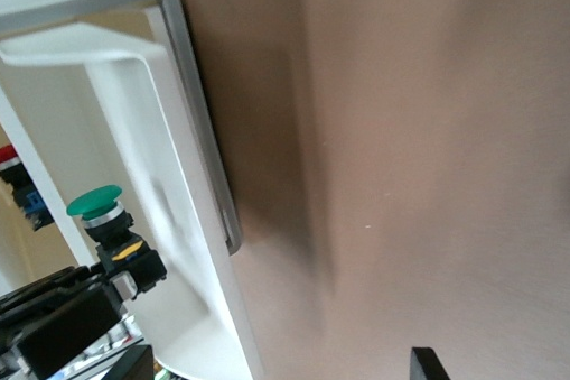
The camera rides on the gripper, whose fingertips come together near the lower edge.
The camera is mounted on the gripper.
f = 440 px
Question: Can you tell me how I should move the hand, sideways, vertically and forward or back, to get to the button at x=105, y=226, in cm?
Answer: left 15.1 centimeters, then up 3.0 centimeters, then forward 18.2 centimeters

